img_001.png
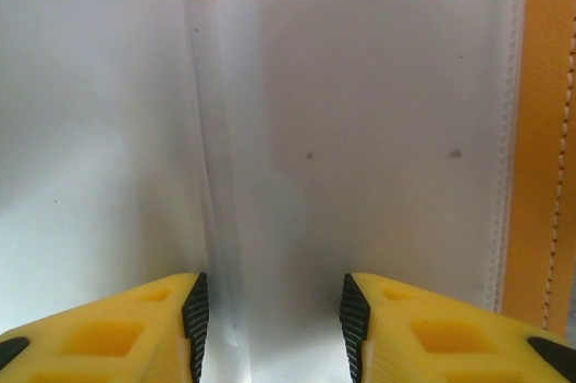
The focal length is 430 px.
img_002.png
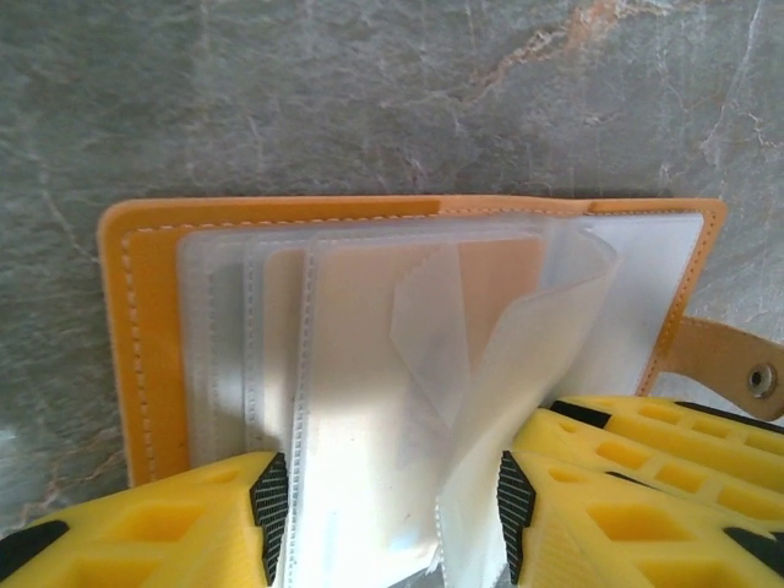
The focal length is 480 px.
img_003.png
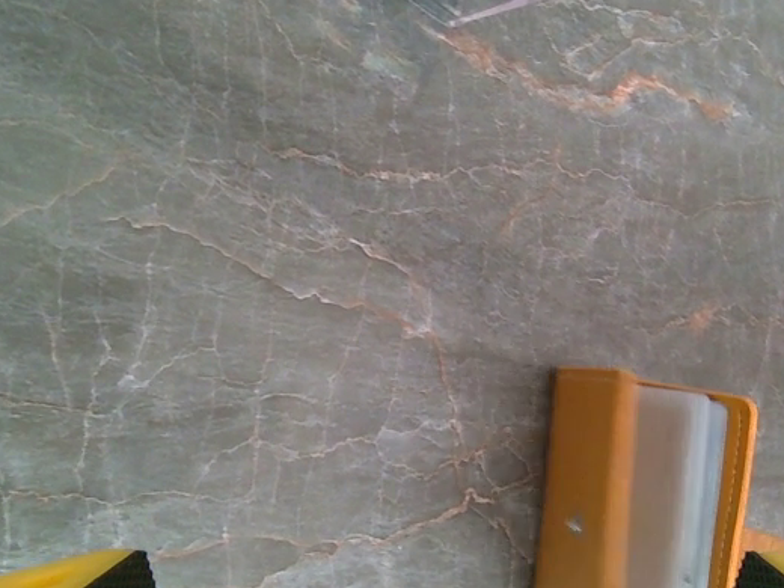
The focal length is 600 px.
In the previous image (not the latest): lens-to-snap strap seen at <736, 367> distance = 148mm
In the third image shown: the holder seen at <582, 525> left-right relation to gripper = Right
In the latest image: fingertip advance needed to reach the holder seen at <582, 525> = 98mm
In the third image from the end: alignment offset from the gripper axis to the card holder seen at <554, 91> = Right 48mm, then up 46mm
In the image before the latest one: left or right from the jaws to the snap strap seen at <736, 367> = Right
